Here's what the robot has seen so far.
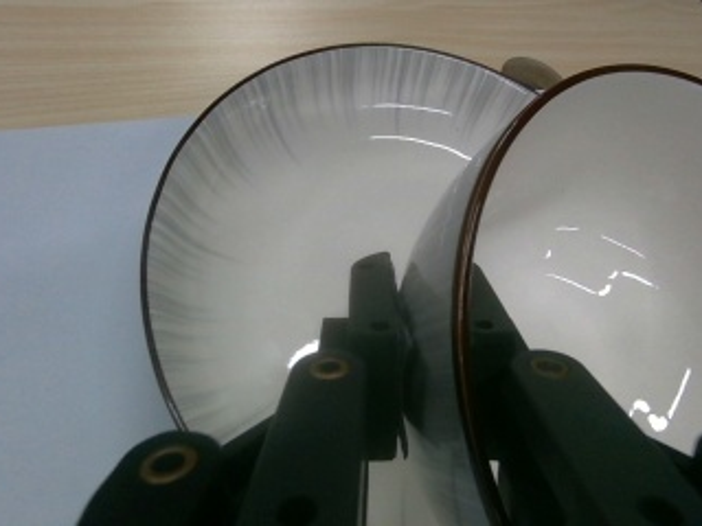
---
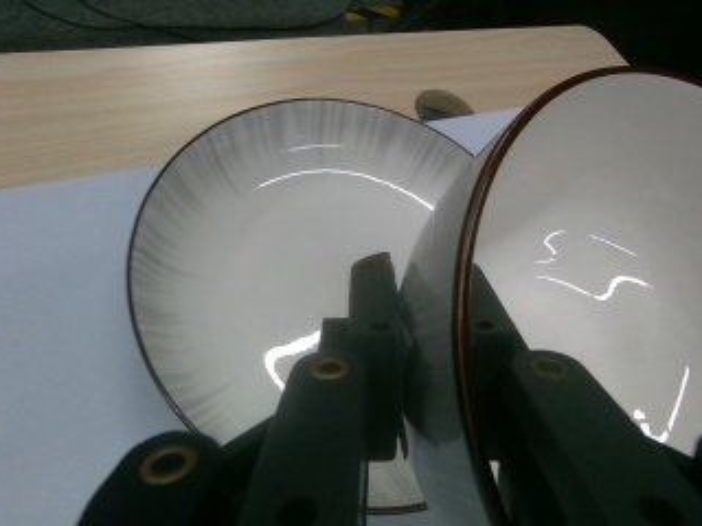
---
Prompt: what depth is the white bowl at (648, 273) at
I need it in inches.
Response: The camera is 5.0 inches from the white bowl at (648, 273).

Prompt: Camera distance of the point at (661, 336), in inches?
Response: 4.9 inches.

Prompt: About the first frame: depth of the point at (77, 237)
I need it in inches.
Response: Looks like 5.8 inches.

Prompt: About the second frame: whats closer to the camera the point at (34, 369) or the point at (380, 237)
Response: Pretty sure it's the point at (34, 369).

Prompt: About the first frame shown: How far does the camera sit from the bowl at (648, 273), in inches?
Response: The depth is 4.9 inches.

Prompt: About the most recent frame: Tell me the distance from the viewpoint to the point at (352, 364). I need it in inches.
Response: I'd say 2.7 inches.

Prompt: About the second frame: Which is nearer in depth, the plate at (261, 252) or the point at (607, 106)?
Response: The point at (607, 106) is closer to the camera.

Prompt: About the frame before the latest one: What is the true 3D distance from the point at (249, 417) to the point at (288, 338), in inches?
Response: It comes to 1.1 inches.

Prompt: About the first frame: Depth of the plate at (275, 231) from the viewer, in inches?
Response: Depth: 6.2 inches.

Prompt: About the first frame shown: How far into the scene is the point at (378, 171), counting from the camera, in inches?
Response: Approximately 7.0 inches.

